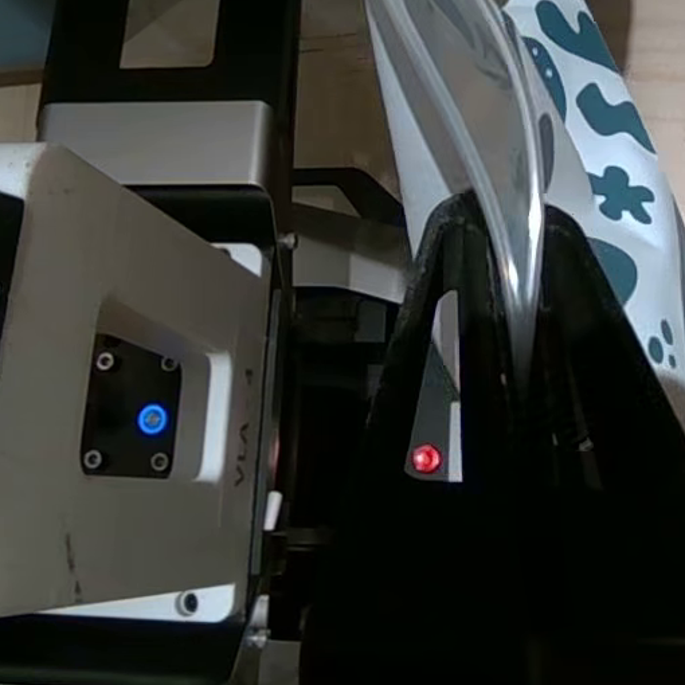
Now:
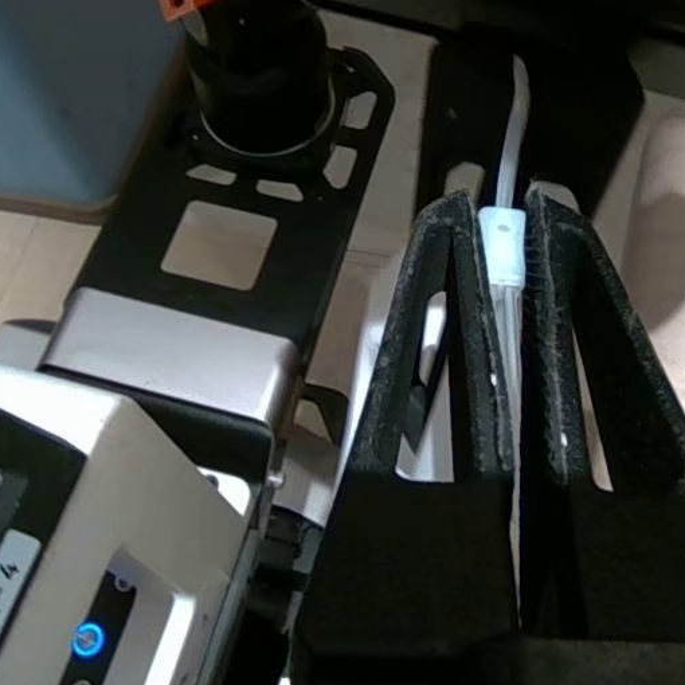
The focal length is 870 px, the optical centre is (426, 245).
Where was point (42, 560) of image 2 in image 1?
[8, 302]
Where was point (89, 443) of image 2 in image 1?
[21, 188]
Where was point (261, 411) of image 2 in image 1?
[252, 176]
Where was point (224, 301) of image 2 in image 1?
[188, 82]
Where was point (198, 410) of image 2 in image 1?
[190, 191]
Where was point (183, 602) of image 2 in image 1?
[219, 361]
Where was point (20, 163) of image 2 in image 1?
out of view
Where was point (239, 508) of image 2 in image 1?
[255, 270]
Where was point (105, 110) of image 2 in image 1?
out of view
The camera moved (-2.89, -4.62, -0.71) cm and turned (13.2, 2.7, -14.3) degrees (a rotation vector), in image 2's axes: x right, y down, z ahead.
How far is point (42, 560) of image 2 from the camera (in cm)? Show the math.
Match in image 1: (8, 302)
Lens distortion: small
Corrected for the turn = (8, 302) rotated by (-13.2, -2.7, 14.3) degrees = (-83, 393)
Parallax in y = 393 − 560 = -167 px
Pixels from centre = 393 − 245 = 148 px
Depth = (focal length × move down − pixels from centre × move ahead) / parallax = (870 × (-4.62) − 148 × (-0.71)) / (-167) = (-4019.4 − (-105.08)) / (-167) = -3914.32 / (-167) = 23.4 cm
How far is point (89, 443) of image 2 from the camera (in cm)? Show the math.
Match in image 1: (21, 188)
Lens distortion: small
Corrected for the turn = (21, 188) rotated by (-13.2, -2.7, 14.3) degrees = (-27, 282)
Parallax in y = 282 − 443 = -161 px
Pixels from centre = 282 − 245 = 37 px
Depth = (focal length × move down − pixels from centre × move ahead) / parallax = (870 × (-4.62) − 37 × (-0.71)) / (-161) = (-4019.4 − (-26.27)) / (-161) = -3993.13 / (-161) = 24.8 cm
